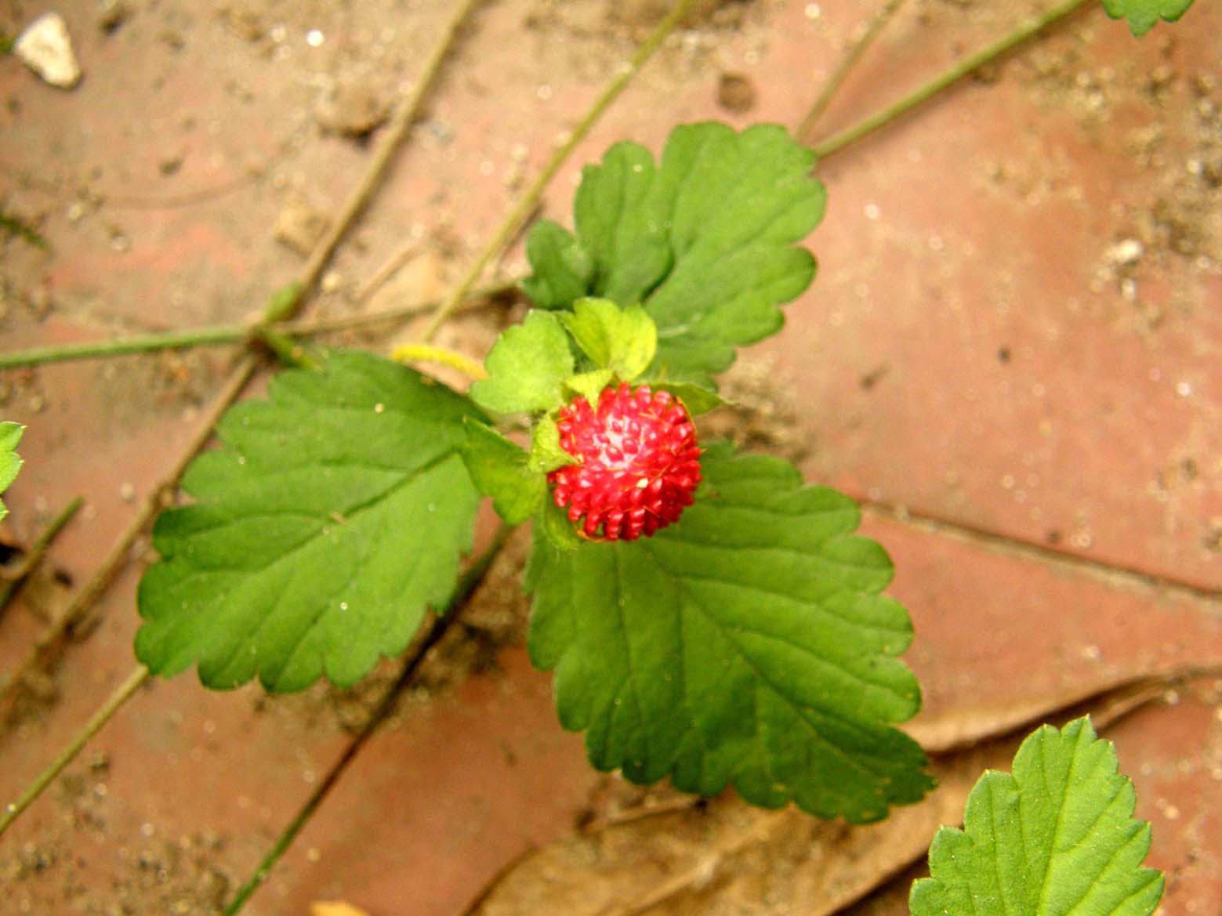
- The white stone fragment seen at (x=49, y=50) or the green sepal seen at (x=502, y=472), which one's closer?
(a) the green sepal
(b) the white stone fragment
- a
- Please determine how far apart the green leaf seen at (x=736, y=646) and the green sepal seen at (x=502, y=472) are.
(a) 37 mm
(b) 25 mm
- b
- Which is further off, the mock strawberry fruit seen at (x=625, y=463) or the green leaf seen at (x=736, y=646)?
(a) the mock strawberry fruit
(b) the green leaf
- b
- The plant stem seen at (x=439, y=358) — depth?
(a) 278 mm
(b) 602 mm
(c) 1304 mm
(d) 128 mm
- d
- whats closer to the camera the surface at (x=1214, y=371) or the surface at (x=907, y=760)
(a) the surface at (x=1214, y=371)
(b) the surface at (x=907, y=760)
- b
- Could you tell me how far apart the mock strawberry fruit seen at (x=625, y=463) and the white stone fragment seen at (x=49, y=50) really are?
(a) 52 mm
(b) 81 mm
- b
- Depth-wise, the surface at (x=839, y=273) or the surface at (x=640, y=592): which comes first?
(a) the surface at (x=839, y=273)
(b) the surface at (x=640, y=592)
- b
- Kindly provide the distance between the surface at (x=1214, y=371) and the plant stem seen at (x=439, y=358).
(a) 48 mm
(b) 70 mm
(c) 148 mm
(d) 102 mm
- b
